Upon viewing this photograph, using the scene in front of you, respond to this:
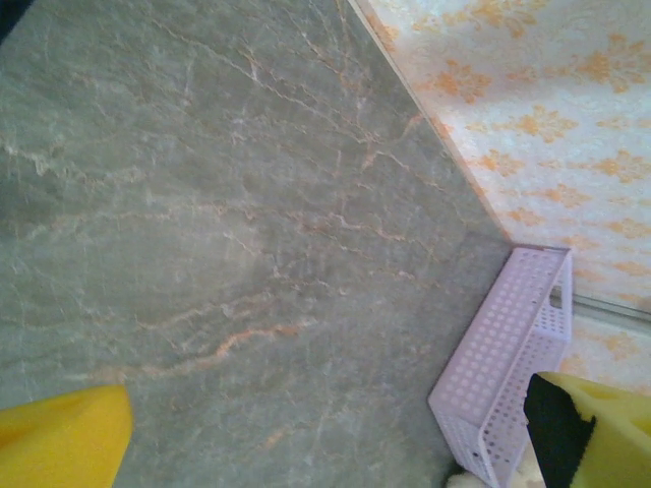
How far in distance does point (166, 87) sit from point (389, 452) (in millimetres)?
480

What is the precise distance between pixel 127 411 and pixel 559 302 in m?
0.78

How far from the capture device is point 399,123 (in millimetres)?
384

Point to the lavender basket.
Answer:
(509, 376)

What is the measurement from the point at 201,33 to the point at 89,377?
0.21 metres

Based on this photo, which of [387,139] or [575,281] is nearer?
[387,139]

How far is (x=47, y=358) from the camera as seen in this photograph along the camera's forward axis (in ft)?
0.68

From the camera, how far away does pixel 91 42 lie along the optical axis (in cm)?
19.5

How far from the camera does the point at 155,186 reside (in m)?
0.23

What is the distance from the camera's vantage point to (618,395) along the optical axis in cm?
7.5

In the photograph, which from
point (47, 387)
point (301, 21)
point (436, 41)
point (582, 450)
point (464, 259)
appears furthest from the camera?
point (464, 259)

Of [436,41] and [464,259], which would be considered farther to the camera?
[464,259]

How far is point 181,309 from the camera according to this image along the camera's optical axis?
25.8 centimetres

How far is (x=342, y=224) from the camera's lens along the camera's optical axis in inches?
13.93

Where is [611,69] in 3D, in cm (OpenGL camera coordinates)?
(22.0, 13.2, -29.9)

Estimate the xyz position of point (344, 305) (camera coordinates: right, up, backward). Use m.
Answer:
(0.022, -0.057, -0.378)

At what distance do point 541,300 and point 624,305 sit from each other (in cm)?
30.5

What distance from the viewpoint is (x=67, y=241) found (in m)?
0.20
